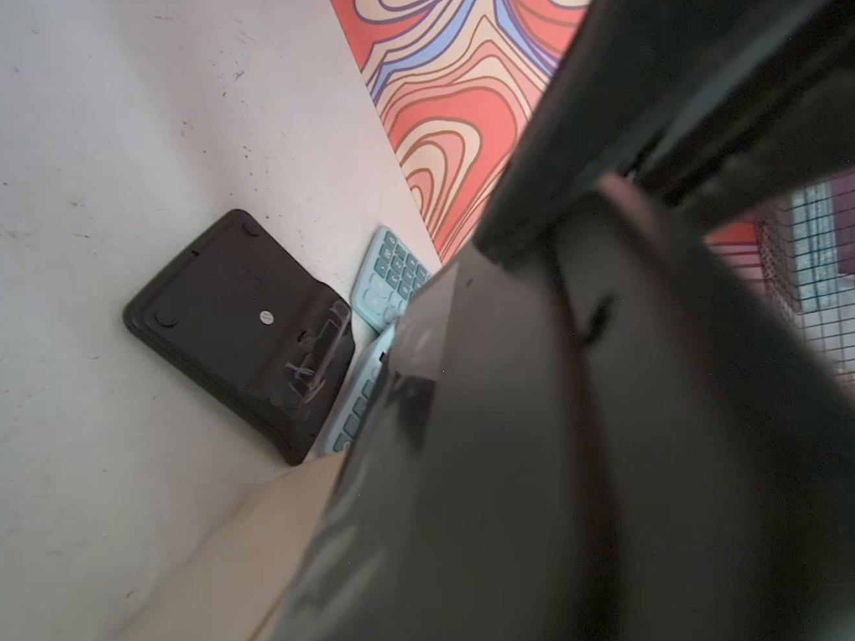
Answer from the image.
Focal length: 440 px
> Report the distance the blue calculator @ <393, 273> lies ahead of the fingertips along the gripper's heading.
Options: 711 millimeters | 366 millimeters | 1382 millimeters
366 millimeters
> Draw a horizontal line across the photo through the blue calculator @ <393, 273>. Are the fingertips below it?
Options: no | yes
yes
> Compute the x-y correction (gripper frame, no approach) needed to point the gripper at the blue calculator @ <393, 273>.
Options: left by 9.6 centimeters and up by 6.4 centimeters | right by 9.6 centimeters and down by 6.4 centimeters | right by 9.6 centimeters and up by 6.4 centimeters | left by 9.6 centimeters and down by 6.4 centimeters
left by 9.6 centimeters and down by 6.4 centimeters
